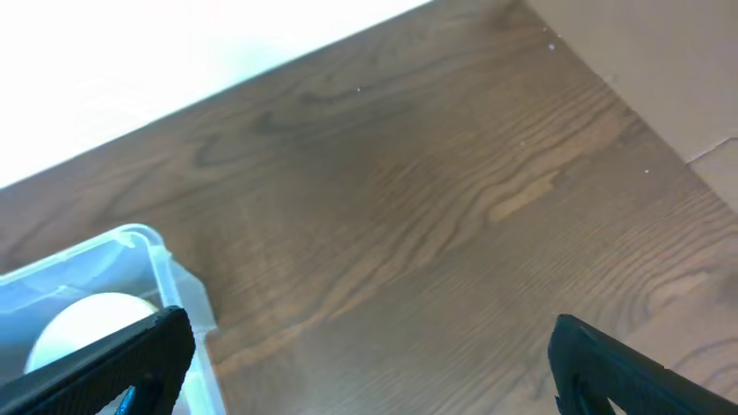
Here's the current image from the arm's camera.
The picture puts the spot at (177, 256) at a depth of 44.3 cm.
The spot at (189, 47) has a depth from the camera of 43.3 cm.
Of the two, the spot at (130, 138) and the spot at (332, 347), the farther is the spot at (130, 138).
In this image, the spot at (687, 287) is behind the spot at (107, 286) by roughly 7.0 cm.
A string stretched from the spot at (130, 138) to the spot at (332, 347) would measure 38.3 cm.
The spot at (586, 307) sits 42.2 cm from the camera.
